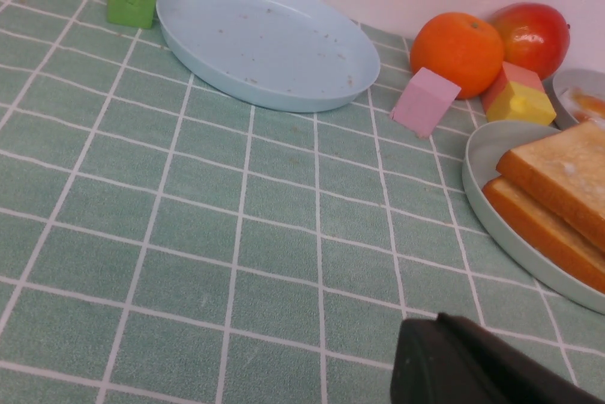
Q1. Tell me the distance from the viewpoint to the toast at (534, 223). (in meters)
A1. 0.353 meters.

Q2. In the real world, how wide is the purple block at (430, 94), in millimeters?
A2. 35 millimeters.

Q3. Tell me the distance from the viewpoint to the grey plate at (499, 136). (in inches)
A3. 16.9 inches.

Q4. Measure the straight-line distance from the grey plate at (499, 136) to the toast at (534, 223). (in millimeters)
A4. 103 millimeters.

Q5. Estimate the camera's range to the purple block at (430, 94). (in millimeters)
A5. 409 millimeters.

